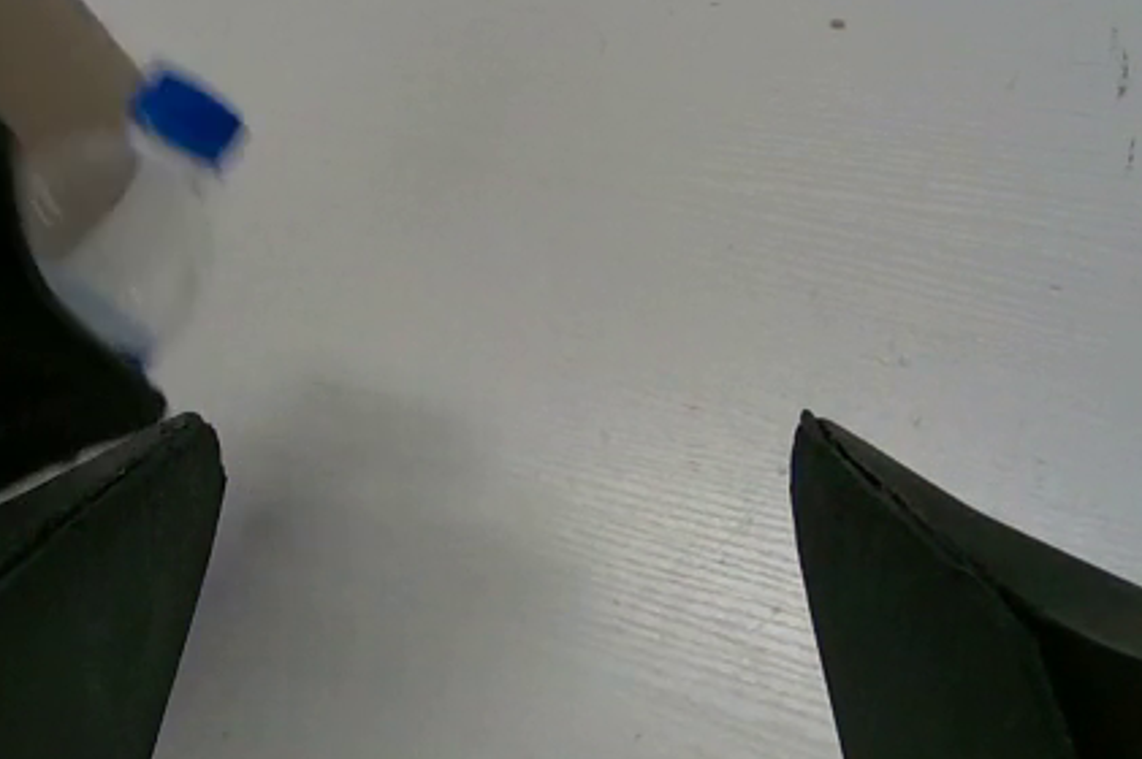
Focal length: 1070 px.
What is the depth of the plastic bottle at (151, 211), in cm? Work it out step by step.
Actual size ≈ 8.6 cm
Endpoints: (70, 138), (207, 262)
Size in pixels = √((207 - 70)² + (262 - 138)²) = 185 px
Distance = focal length × actual size / size in pixels = 1070 × 8.6 / 185 = 49.7 cm
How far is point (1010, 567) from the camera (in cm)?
9.1
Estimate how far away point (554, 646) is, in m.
0.359
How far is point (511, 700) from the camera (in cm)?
35.5
